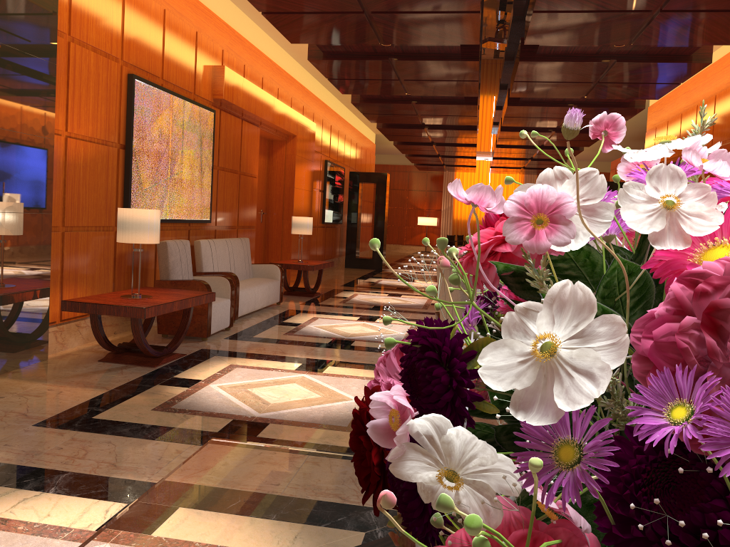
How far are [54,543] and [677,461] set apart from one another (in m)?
2.62

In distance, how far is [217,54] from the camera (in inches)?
324

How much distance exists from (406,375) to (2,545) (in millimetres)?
2519

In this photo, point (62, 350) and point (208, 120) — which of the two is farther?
point (208, 120)

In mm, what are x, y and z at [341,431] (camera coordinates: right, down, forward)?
(-139, 1101, 3798)

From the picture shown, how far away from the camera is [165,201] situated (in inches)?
274

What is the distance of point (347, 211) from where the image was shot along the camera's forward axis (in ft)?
53.5

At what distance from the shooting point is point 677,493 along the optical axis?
0.35m

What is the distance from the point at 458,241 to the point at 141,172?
684 inches

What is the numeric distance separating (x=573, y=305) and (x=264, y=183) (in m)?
11.3

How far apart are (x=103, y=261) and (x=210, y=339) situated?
49.9 inches

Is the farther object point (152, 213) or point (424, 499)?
point (152, 213)

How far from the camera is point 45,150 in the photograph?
499cm

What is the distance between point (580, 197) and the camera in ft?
1.73

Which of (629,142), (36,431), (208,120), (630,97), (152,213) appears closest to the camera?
(36,431)

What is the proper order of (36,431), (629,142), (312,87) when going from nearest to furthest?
1. (36,431)
2. (312,87)
3. (629,142)

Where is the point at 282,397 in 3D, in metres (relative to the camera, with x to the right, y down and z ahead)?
(-0.58, 1.05, 4.43)

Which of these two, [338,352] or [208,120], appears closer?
[338,352]

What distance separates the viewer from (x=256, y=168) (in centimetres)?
993

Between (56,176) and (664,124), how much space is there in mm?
10969

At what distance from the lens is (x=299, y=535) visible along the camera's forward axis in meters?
1.05

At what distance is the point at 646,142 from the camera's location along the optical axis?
44.0 ft

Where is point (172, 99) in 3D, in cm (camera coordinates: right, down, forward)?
(-213, -165, 699)
